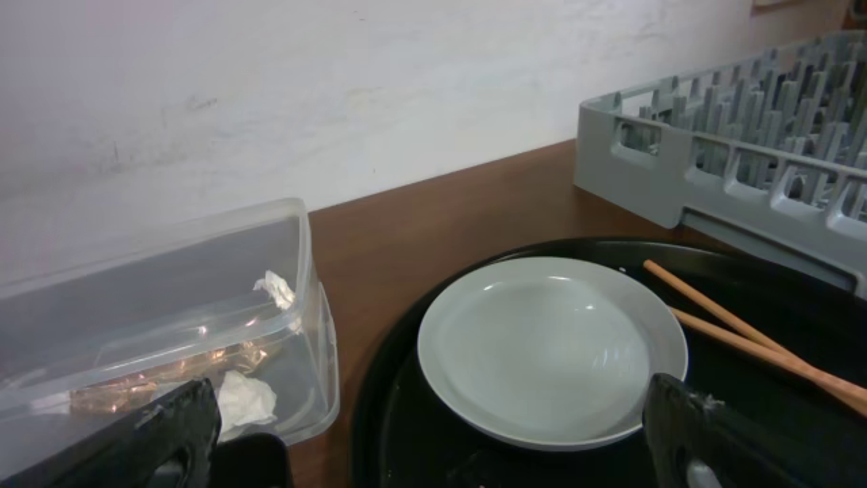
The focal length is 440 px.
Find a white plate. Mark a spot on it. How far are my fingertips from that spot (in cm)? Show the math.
Where the fingertips would meet: at (430, 401), depth ≈ 9.5 cm
White plate: at (549, 334), depth ≈ 34.6 cm
Forward = object depth - fingertip depth = 34.6 - 9.5 = 25.1 cm
Right of the fingertips ≈ 9.1 cm
Down from the fingertips ≈ 3.6 cm
Distance = sqrt(forward^2 + right^2 + down^2) = sqrt(25.1^2 + 9.1^2 + 3.6^2) = 26.9 cm
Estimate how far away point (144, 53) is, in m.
0.477
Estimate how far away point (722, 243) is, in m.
0.410
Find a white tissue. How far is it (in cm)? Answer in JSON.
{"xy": [248, 397], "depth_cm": 28.9}
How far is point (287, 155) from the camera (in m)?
0.577
